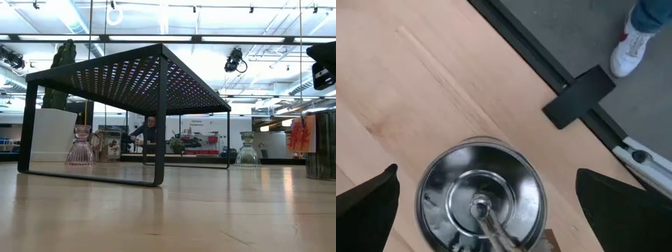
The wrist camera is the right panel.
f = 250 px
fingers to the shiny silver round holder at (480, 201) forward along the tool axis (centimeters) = 2
